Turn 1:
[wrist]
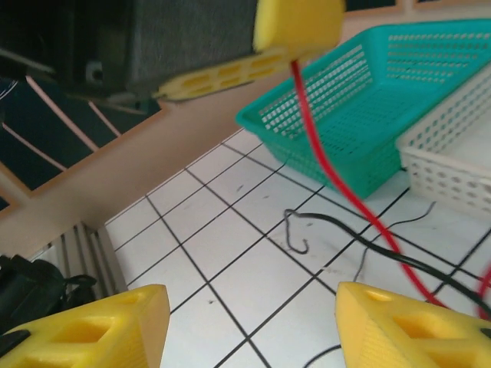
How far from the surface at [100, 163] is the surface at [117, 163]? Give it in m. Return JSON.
{"result_m": 0.04}
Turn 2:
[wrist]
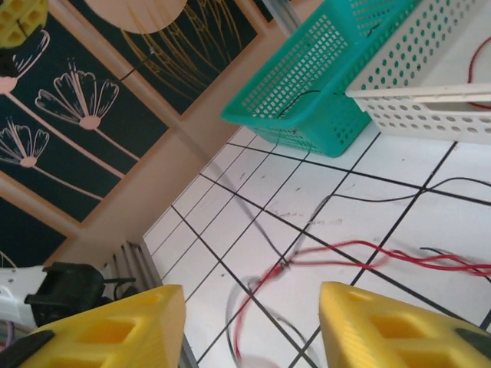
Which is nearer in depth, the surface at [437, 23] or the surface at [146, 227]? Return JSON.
{"result": "surface at [437, 23]"}
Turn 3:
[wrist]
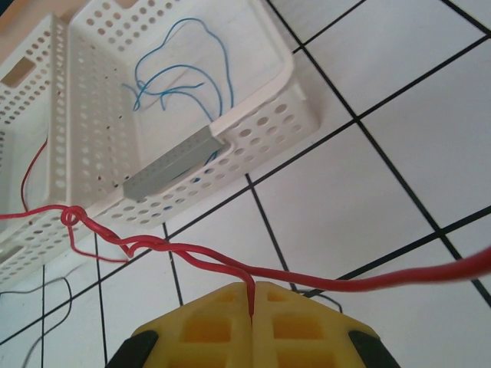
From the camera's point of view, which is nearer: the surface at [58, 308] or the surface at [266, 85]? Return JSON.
{"result": "surface at [266, 85]"}
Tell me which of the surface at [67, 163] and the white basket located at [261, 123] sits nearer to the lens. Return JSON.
{"result": "white basket located at [261, 123]"}
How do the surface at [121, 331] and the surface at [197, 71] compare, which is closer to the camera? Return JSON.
{"result": "surface at [121, 331]"}
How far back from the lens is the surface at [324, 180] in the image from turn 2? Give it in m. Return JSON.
{"result_m": 0.41}
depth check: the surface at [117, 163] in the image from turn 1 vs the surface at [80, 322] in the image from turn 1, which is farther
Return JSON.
{"result": "surface at [117, 163] in the image from turn 1"}
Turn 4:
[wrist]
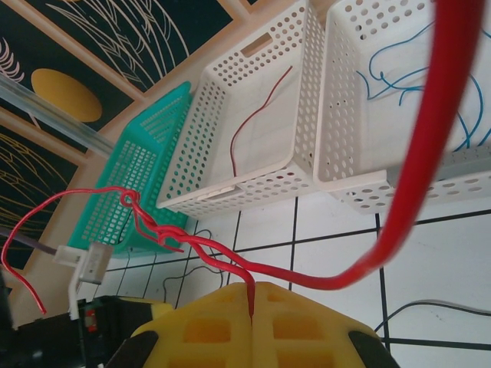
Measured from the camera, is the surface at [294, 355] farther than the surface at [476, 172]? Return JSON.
{"result": false}
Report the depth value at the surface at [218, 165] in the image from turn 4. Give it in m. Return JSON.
{"result_m": 0.55}
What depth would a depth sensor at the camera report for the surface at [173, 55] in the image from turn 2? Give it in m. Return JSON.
{"result_m": 0.72}
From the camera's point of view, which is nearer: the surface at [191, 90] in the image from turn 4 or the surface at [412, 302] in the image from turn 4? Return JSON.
{"result": "surface at [412, 302] in the image from turn 4"}
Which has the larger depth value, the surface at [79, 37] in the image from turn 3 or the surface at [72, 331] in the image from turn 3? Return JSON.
{"result": "surface at [79, 37] in the image from turn 3"}
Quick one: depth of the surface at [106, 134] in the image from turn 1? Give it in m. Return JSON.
{"result_m": 0.62}
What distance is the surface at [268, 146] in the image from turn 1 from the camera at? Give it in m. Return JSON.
{"result_m": 0.50}
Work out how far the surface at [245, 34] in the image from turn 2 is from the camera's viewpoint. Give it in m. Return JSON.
{"result_m": 0.80}
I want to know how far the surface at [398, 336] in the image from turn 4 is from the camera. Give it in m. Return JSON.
{"result_m": 0.24}
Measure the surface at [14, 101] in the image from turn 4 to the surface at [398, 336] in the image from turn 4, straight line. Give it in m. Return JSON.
{"result_m": 0.97}
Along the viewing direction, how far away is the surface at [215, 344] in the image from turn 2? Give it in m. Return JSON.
{"result_m": 0.35}
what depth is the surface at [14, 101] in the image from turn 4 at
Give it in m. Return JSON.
{"result_m": 0.78}
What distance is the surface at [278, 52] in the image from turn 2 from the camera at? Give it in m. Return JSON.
{"result_m": 0.57}
